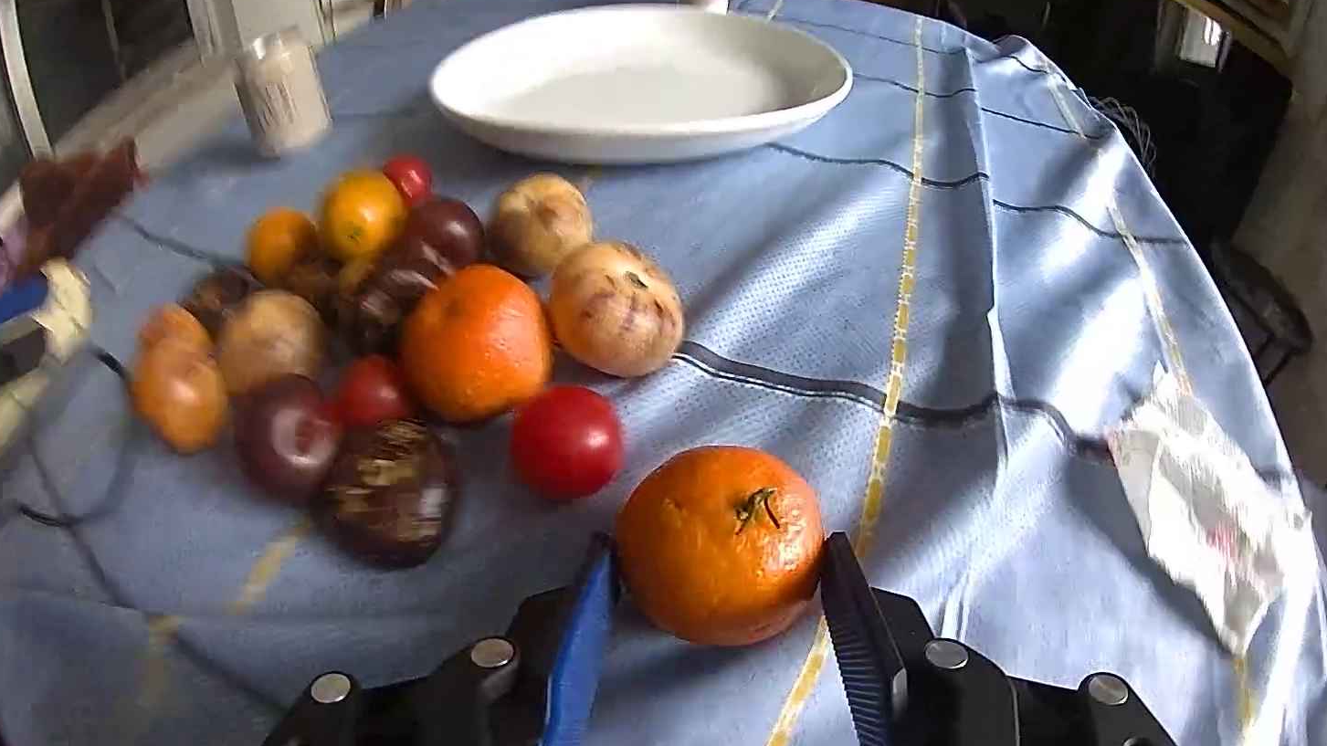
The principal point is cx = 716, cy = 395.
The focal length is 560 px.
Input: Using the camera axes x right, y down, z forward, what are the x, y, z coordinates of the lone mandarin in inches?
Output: (0.0, 1.0, 4.1)
